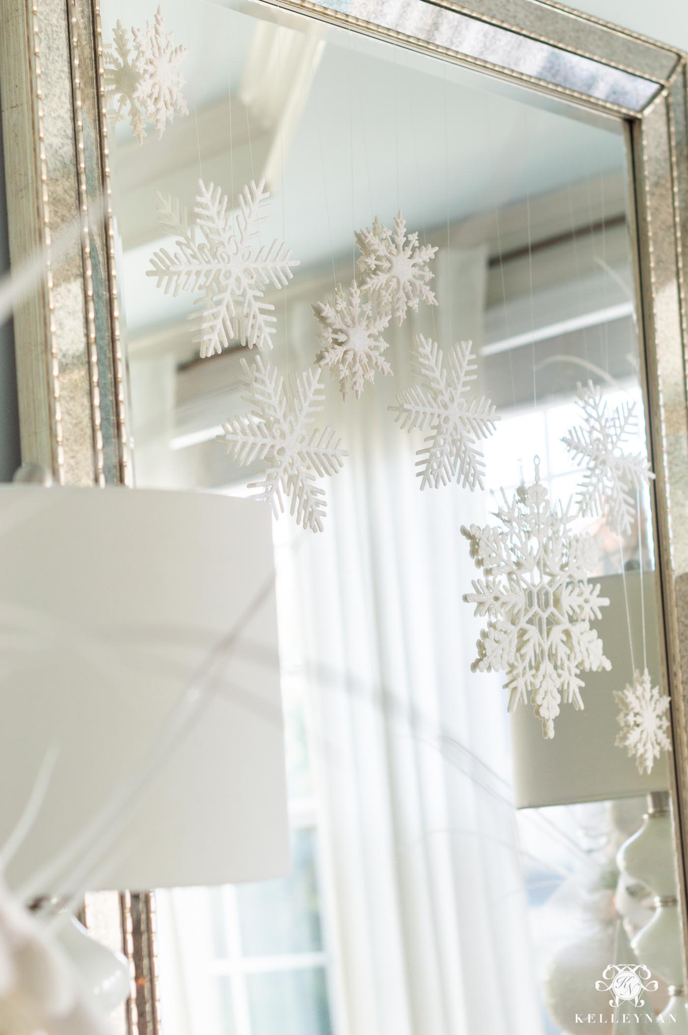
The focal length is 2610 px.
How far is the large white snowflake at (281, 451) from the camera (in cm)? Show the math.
Endpoints: (317, 367), (275, 518)
Physical size ~ 10.8 cm
Size in the image = sqrt((317 - 275)**2 + (518 - 367)**2) = 157 px
Depth = focal length * physical size / size in the image = 2610 * 10.8 / 157 = 179.5 cm
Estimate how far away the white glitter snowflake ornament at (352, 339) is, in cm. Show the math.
Endpoints: (314, 304), (373, 382)
Physical size ~ 6.9 cm
Size in the image = sqrt((373 - 314)**2 + (382 - 304)**2) = 98 px
Depth = focal length * physical size / size in the image = 2610 * 6.9 / 98 = 183.8 cm
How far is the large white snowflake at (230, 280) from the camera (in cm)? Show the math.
Endpoints: (201, 180), (202, 358)
Physical size ~ 12.2 cm
Size in the image = sqrt((202 - 201)**2 + (358 - 180)**2) = 178 px
Depth = focal length * physical size / size in the image = 2610 * 12.2 / 178 = 178.9 cm
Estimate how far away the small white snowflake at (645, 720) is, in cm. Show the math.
Endpoints: (644, 670), (649, 774)
Physical size ~ 7.9 cm
Size in the image = sqrt((649 - 644)**2 + (774 - 670)**2) = 104 px
Depth = focal length * physical size / size in the image = 2610 * 7.9 / 104 = 198.3 cm
